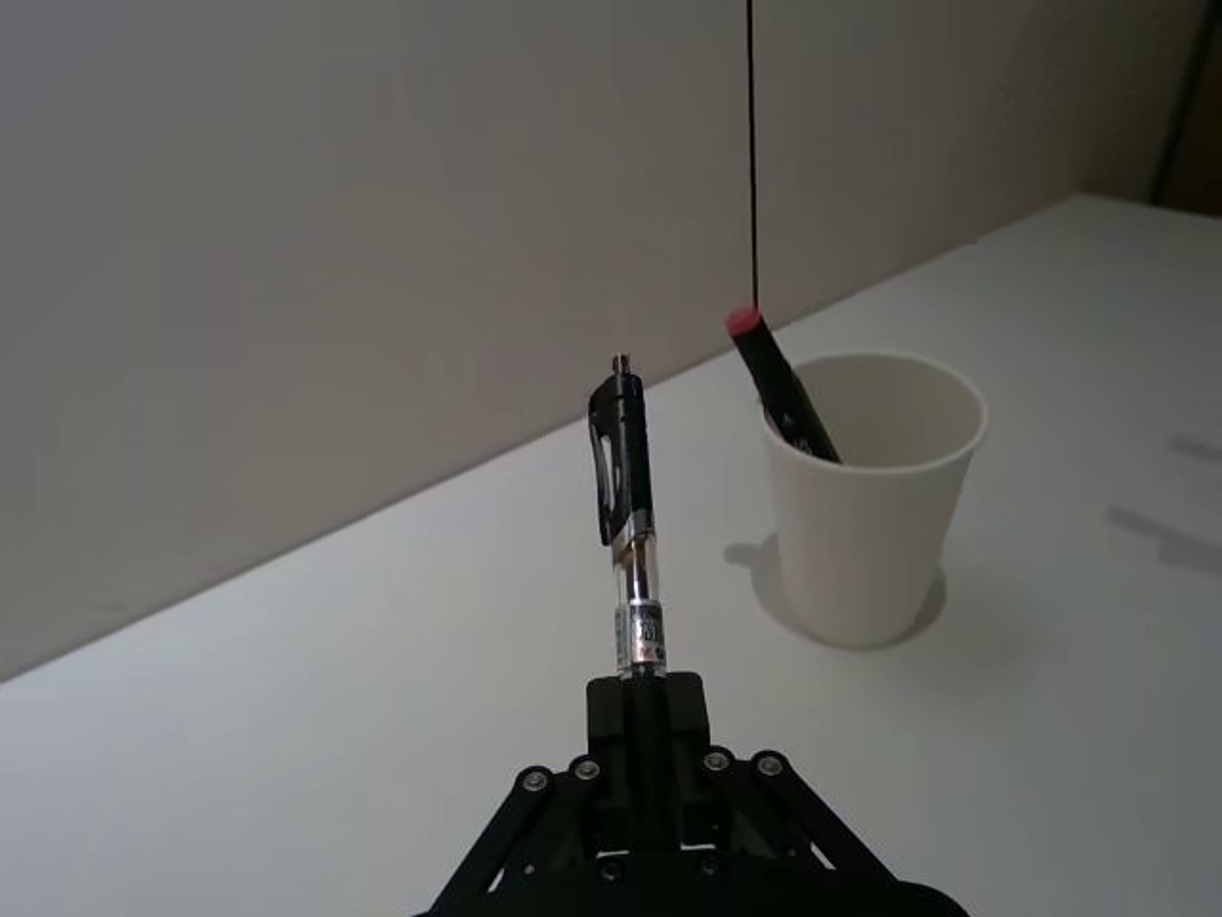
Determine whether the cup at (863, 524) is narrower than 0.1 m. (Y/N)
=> Y.
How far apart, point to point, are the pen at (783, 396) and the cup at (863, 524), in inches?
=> They're about 2.3 in apart.
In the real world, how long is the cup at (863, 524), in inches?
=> 5.2 in.
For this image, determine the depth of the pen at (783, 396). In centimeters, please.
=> Depth: 29.9 cm.
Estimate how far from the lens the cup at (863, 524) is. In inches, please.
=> Roughly 11.2 in from the viewpoint.
